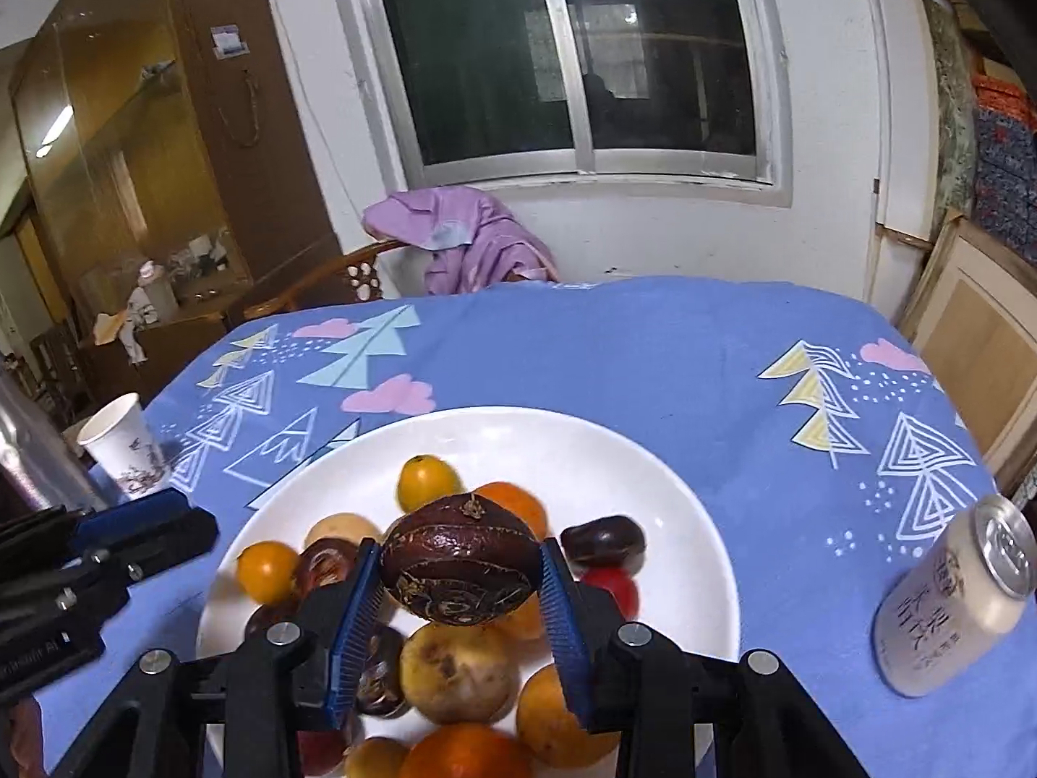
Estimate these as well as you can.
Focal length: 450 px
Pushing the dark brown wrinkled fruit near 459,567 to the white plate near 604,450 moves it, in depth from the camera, farther
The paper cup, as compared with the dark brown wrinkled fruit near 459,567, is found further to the left in the image.
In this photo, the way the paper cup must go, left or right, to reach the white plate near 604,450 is right.
